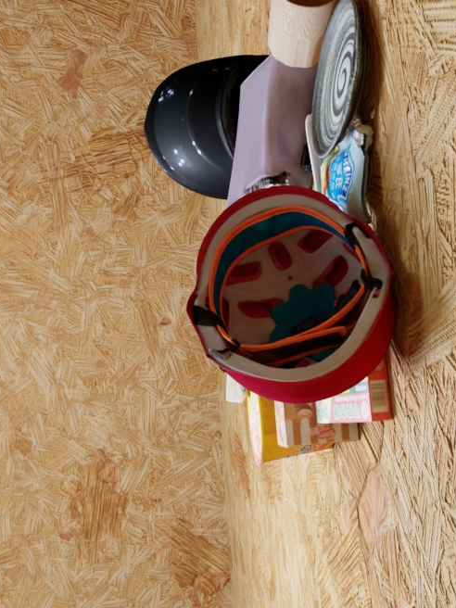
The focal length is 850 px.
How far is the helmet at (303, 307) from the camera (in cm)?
89.4
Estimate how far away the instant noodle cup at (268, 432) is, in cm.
122.4
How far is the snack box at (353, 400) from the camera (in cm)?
98.0
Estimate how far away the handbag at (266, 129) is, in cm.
113.8
